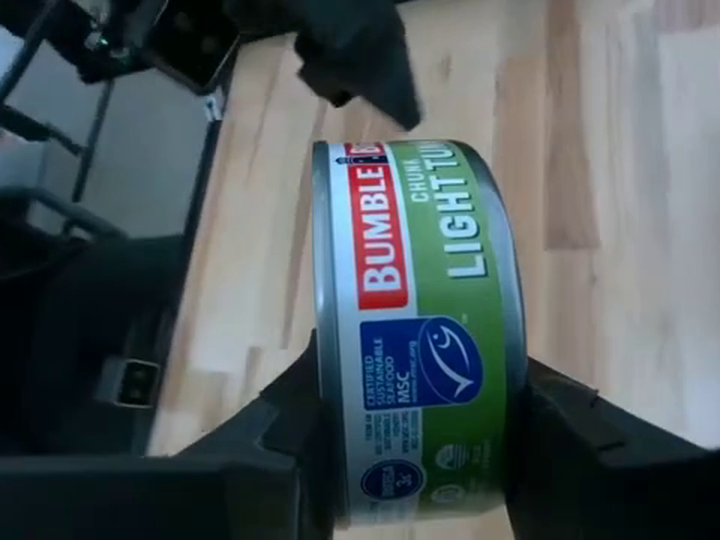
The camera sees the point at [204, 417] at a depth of 47.1 cm.
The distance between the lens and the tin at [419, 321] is 7.9 cm.
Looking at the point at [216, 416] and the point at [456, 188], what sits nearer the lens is the point at [456, 188].
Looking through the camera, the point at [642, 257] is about 35.1 cm away.
